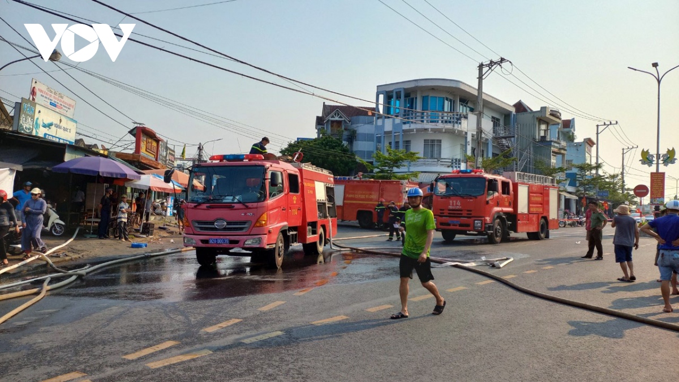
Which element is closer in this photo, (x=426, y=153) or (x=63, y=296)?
(x=63, y=296)

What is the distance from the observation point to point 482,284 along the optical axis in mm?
9703

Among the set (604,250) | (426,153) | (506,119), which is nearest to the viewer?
(604,250)

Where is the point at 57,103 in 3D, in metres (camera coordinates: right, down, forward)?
(-12.58, -3.89, 22.22)

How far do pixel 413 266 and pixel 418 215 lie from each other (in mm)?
725

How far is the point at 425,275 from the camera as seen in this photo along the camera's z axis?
7.00 m

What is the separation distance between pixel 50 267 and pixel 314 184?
7.02 meters

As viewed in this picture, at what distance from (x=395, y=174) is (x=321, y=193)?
22.6 metres

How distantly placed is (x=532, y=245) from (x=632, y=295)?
10.0 metres

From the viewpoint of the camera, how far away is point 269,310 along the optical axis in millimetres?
7273

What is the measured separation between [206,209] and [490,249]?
9.83 meters

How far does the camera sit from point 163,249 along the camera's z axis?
16.7 meters

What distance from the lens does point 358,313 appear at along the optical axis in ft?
23.4

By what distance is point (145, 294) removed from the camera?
28.2 ft

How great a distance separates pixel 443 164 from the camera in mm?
41719

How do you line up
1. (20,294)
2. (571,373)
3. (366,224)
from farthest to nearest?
(366,224), (20,294), (571,373)

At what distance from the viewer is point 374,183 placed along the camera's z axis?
29141 millimetres

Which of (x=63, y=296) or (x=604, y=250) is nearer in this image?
(x=63, y=296)

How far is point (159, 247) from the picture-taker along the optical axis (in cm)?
1722

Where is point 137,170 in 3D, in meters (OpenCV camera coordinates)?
(-8.36, -0.84, 20.55)

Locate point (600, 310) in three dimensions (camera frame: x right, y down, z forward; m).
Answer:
(3.87, 1.77, 7.38)

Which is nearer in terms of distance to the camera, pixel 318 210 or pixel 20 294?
pixel 20 294

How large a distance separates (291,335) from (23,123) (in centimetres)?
1650
